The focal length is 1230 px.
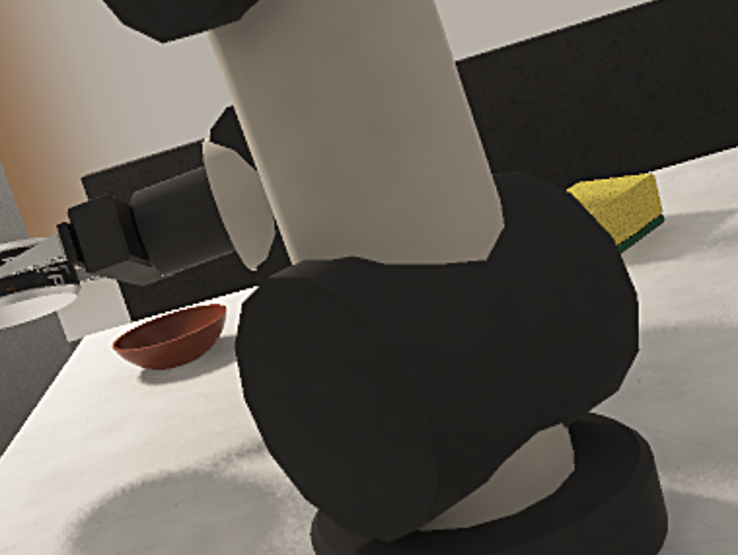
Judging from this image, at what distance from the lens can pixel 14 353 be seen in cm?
187.6

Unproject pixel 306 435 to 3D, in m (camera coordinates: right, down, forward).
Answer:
(-0.023, 0.059, 0.461)

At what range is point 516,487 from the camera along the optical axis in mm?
453

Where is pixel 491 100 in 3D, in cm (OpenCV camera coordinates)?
(12.5, -18.1, 128.9)

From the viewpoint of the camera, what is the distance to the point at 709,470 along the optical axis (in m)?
0.522

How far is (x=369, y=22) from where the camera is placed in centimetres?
42.1

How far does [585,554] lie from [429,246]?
0.396 feet

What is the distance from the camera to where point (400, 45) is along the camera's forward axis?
1.399 feet

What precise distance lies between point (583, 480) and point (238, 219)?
287mm

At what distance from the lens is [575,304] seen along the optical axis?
453mm

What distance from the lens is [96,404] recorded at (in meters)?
0.881

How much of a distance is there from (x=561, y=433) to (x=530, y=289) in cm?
6.4

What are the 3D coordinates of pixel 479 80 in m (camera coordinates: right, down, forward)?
(0.113, -0.200, 1.284)

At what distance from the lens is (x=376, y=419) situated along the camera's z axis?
42.5 centimetres

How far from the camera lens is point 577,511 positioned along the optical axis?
1.451 feet
